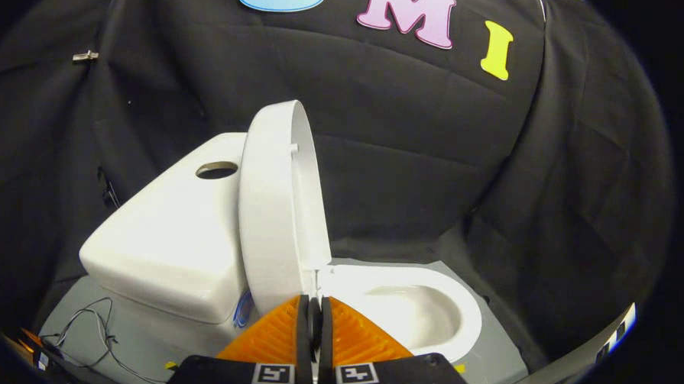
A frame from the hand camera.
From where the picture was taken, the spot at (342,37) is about 62.3cm away.
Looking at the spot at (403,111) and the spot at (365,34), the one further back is the spot at (403,111).
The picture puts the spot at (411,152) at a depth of 87.4cm.
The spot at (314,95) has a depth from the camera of 71.2cm.
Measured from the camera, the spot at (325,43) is 62.8cm away.
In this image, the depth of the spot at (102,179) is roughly 70.3cm.
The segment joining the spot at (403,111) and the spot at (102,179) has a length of 125.6cm.
